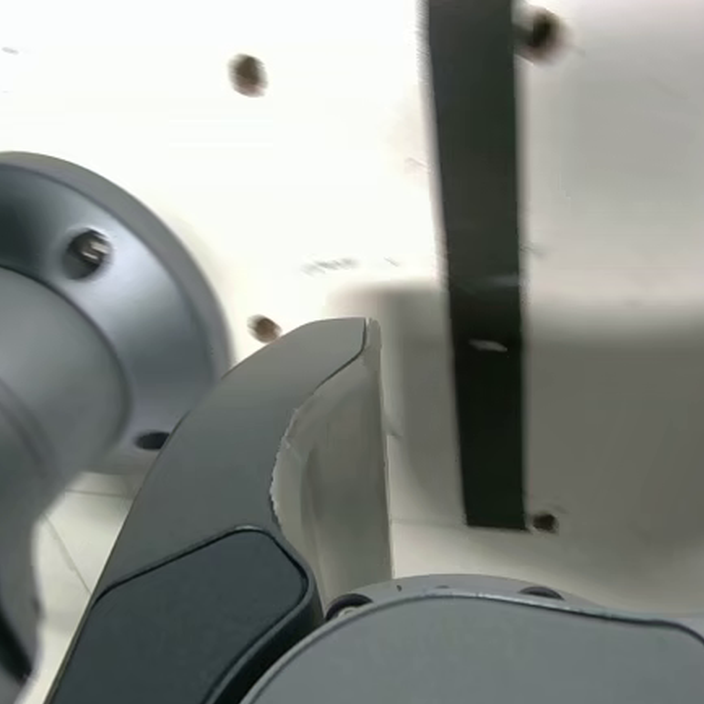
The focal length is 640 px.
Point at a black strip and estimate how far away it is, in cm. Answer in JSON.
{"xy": [472, 25], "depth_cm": 12.7}
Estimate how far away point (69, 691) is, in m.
0.062
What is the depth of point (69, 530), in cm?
26.2
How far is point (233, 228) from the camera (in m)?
0.166
